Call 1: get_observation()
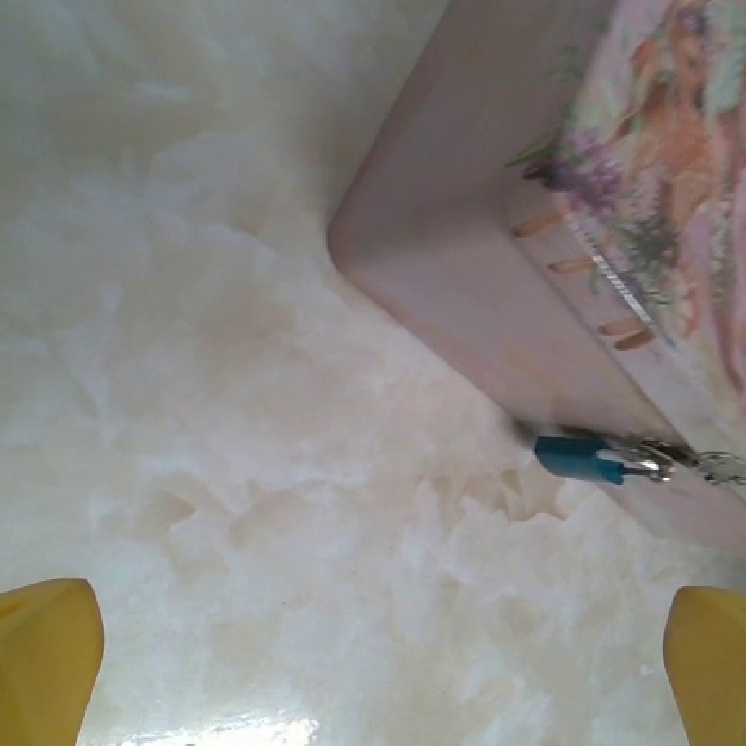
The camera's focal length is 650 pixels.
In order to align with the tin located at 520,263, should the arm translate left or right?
Right.
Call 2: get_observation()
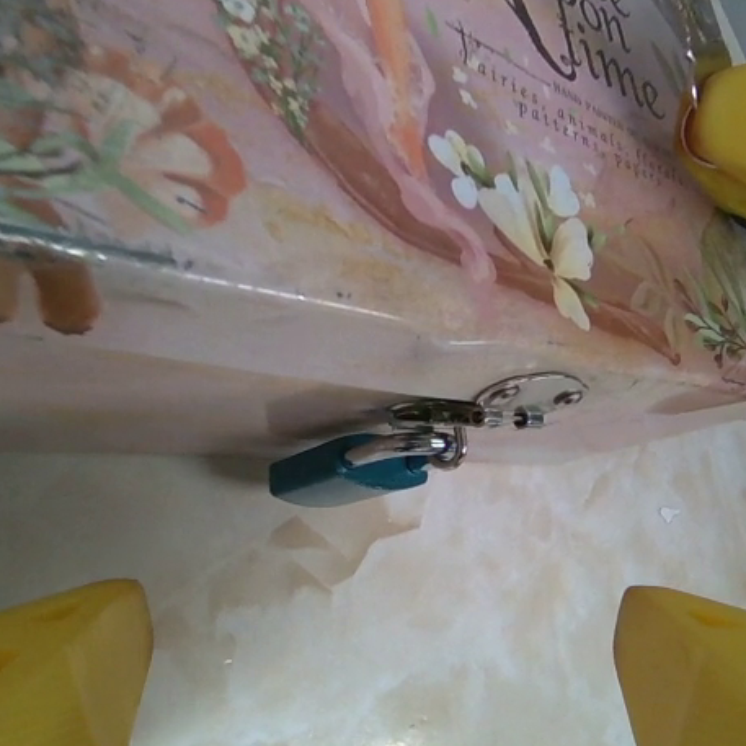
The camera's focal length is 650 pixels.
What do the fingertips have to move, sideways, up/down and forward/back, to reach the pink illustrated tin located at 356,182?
Left 0.3 cm, then up 6.0 cm, then forward 1.1 cm.
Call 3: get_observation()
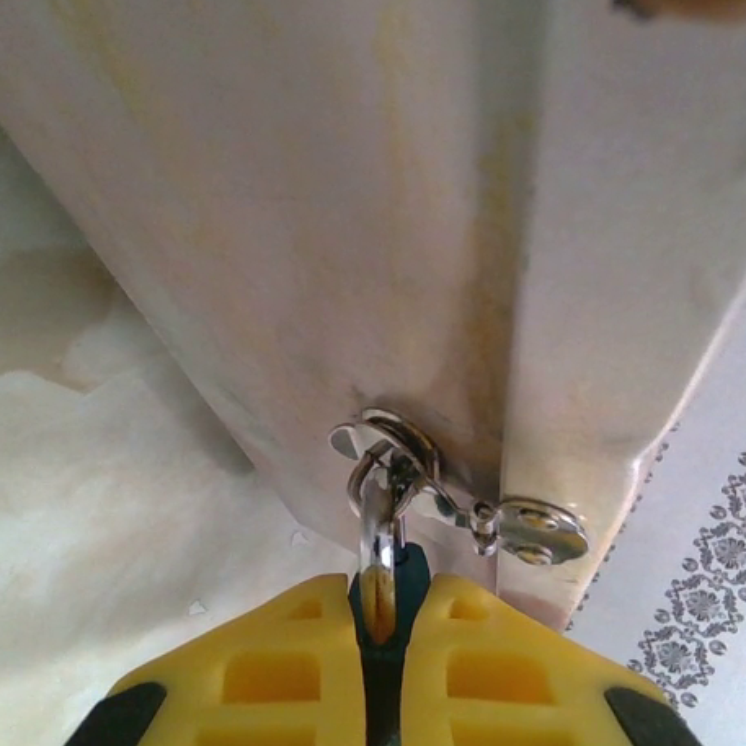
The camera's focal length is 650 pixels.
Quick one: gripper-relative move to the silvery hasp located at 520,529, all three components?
Right 1.9 cm, then up 1.3 cm, then forward 0.4 cm.
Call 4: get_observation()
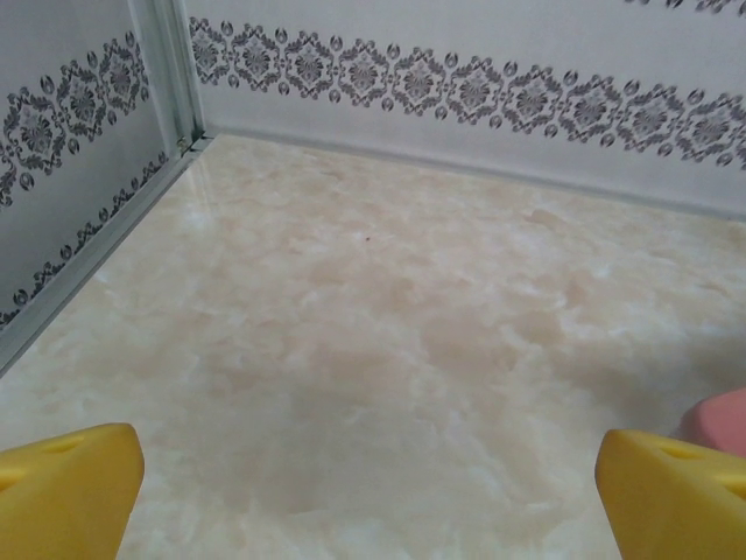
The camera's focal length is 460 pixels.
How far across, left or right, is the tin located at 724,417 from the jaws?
Right 16.7 cm.
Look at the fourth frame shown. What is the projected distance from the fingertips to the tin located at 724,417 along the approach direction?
9.5 cm.
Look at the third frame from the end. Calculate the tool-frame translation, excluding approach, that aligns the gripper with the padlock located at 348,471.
Left 0.6 cm, then up 0.5 cm.
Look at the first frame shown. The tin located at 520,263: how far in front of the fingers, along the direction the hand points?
7.6 cm.
